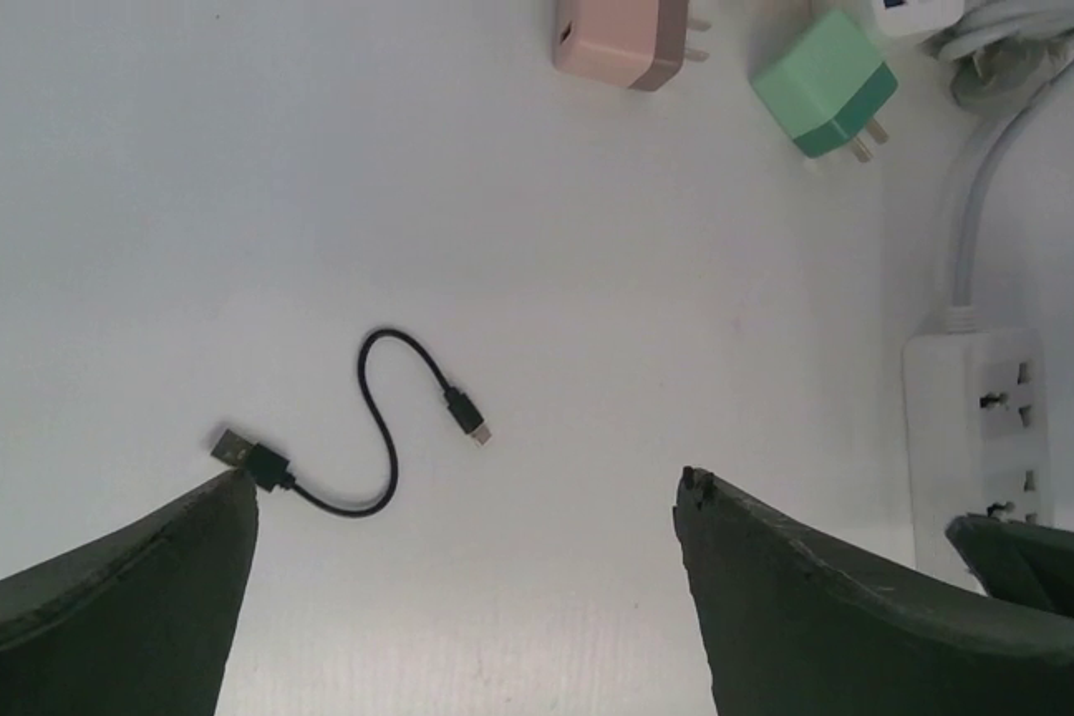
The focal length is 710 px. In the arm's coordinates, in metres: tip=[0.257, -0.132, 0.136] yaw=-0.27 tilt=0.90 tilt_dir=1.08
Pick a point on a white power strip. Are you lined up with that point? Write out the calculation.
White power strip: at (973, 373)
Going straight down, the gripper lands at: (376, 443)
Gap right in the image ≈ 0.258 m
Gap up in the image ≈ 0.027 m
Image right, in the arm's axes = (cos(yaw), sin(yaw)) = (cos(-0.27), sin(-0.27)) = (0.964, -0.267)
Image up, in the arm's axes = (-sin(yaw), cos(yaw)) = (0.267, 0.964)
Move = gap right × image right + gap up × image up = 0.258 × (0.964, -0.267) + 0.027 × (0.267, 0.964) = (0.256, -0.043) m
Target = tip + move = (0.257, -0.132) + (0.256, -0.043) = (0.513, -0.175) m
Length of the move = √(0.256² + (-0.043)²) = 0.260 m
Lined up (within 0.02 m)? 0.260 ≥ 0.02, so no
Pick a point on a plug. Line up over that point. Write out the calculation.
Plug: at (827, 87)
Going straight down, the gripper lands at: (376, 443)
Gap right in the image ≈ 0.182 m
Gap up in the image ≈ 0.145 m
Image right, in the arm's axes = (cos(yaw), sin(yaw)) = (cos(-0.27), sin(-0.27)) = (0.964, -0.267)
Image up, in the arm's axes = (-sin(yaw), cos(yaw)) = (0.267, 0.964)
Move = gap right × image right + gap up × image up = 0.182 × (0.964, -0.267) + 0.145 × (0.267, 0.964) = (0.214, 0.091) m
Target = tip + move = (0.257, -0.132) + (0.214, 0.091) = (0.471, -0.041) m
Length of the move = √(0.214² + 0.091²) = 0.233 m
Lined up before moving (within 0.02 m)? 0.233 ≥ 0.02, so no
